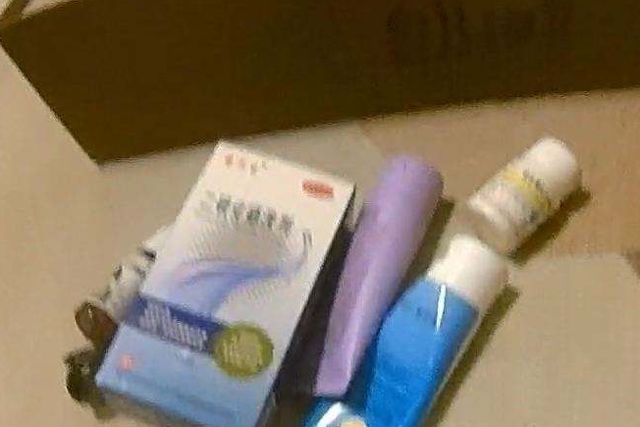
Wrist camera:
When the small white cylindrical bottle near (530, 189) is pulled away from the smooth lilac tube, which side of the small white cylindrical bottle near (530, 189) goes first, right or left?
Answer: right
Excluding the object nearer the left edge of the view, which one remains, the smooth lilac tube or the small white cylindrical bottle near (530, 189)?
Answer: the small white cylindrical bottle
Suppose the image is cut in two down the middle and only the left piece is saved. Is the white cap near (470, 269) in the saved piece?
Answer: no
